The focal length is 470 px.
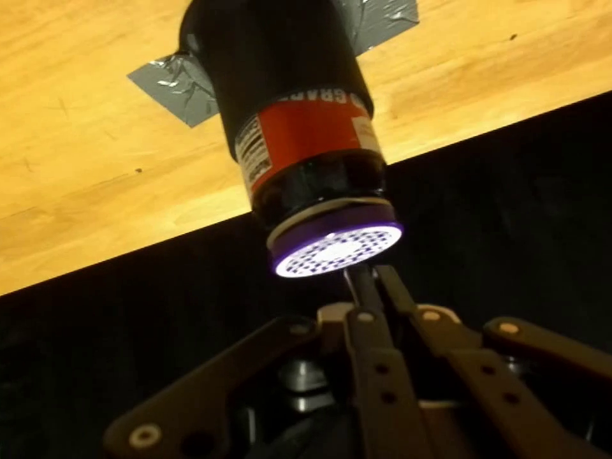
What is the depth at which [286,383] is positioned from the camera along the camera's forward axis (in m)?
0.118

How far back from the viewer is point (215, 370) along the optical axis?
10.3 cm

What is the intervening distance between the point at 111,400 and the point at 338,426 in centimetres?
75.3

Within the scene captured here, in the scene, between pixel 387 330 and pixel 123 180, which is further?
pixel 123 180

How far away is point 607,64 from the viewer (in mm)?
419

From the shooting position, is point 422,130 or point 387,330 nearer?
point 387,330

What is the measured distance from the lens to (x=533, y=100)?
1.468 feet

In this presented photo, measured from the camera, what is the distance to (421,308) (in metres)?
0.136

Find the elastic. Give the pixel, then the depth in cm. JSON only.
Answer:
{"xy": [317, 210], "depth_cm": 20.0}

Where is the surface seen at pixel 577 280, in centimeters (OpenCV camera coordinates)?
(39.1, 7.4, 69.1)

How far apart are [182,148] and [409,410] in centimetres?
30.1

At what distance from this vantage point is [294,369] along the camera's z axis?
11.7 cm

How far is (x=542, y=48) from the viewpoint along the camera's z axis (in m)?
0.364

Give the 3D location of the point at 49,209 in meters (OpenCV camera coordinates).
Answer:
(-0.209, -0.016, 0.373)

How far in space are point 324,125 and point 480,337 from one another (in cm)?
12.1

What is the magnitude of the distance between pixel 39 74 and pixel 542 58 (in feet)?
1.177

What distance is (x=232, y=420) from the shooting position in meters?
0.095

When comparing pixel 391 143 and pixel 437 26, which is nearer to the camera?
pixel 437 26
